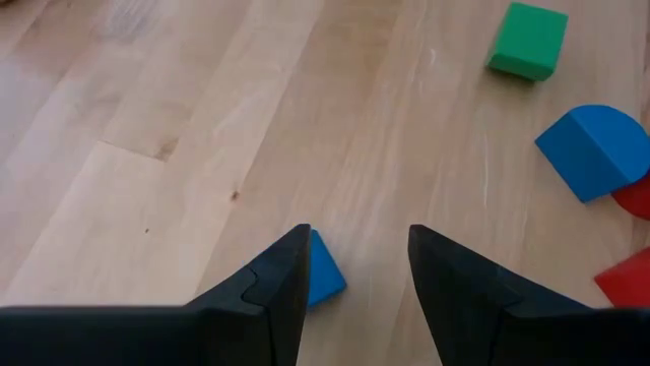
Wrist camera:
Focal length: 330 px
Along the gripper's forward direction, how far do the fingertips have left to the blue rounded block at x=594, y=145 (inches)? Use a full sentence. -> Along the gripper's pointing direction, the blue rounded block at x=594, y=145 lies ahead of the fingertips by 1.6 inches.
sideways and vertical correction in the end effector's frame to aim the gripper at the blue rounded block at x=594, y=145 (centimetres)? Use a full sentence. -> The alignment correction needed for the blue rounded block at x=594, y=145 in the end effector's frame is 10.3 centimetres right and 2.4 centimetres up.
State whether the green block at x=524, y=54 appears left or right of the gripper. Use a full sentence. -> To line up with the green block at x=524, y=54, the gripper must shift right.
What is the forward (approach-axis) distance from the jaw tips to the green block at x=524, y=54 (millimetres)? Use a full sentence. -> The forward offset of the green block at x=524, y=54 from the gripper's fingertips along the gripper's axis is 80 millimetres.
